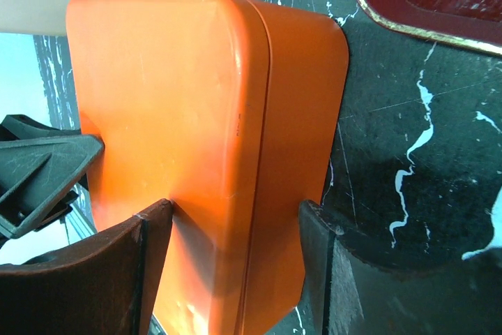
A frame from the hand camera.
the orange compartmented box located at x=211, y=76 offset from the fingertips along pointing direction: 1.4 centimetres
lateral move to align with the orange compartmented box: 0.6 centimetres to the left
